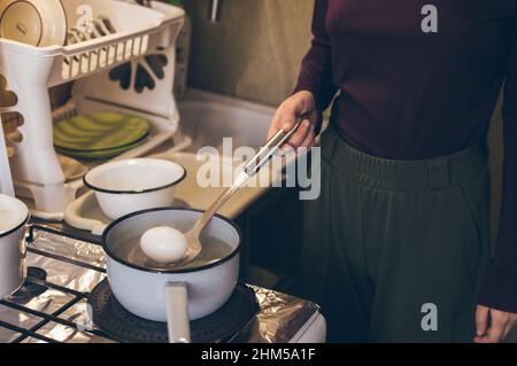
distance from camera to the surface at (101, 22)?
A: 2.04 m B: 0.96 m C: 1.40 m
A: 2.04 m
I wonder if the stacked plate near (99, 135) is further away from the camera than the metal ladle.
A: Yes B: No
A: Yes
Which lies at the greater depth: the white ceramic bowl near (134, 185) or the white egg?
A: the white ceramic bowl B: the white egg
A: the white ceramic bowl
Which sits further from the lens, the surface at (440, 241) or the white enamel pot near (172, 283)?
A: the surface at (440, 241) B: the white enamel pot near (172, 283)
A: the surface at (440, 241)
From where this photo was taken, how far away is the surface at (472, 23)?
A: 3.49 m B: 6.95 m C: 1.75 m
C: 1.75 m
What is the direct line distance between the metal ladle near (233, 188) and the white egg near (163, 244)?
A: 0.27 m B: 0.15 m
B: 0.15 m
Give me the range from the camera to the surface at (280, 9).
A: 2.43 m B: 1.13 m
A: 2.43 m
